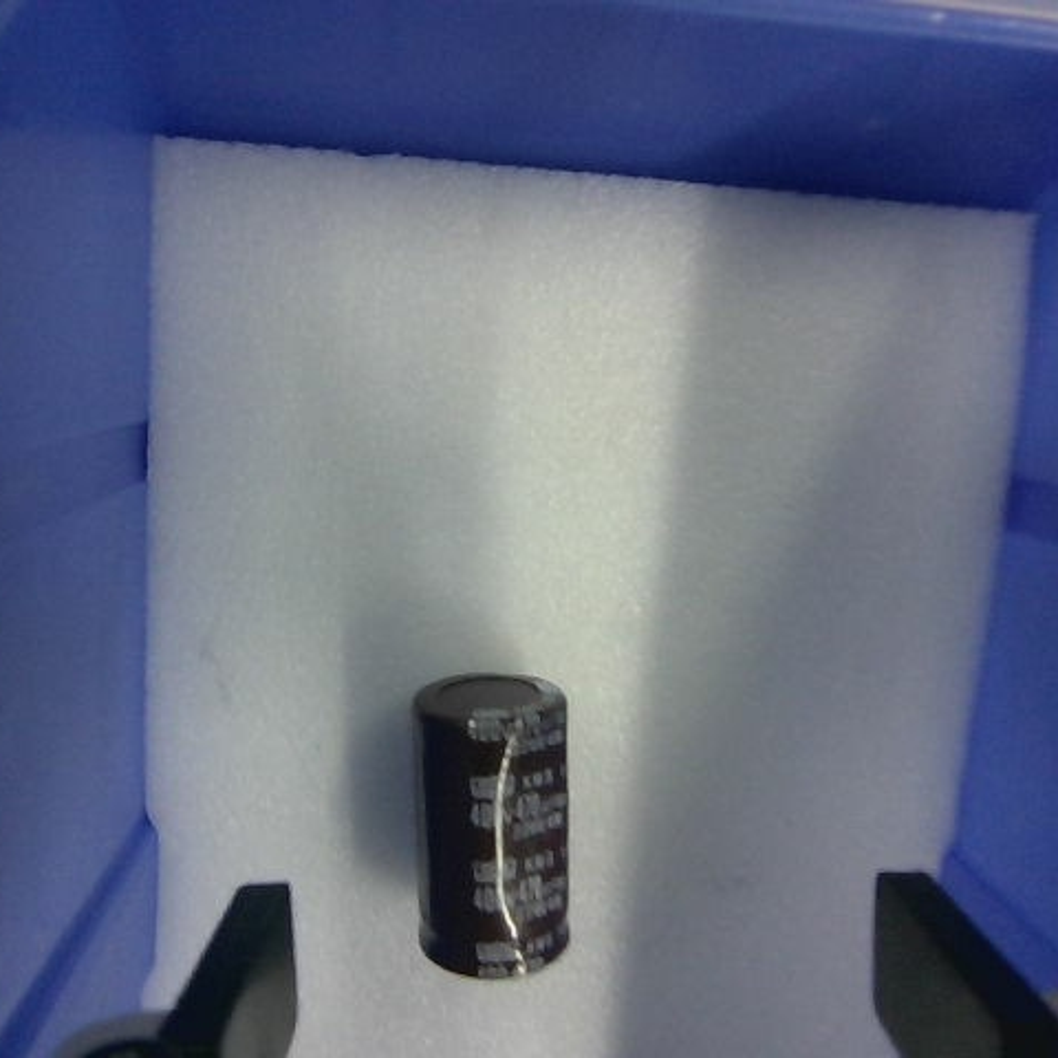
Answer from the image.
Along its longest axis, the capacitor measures 5.9 centimeters.
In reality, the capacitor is 3.0 centimeters wide.
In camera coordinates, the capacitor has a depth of 19.4 centimeters.
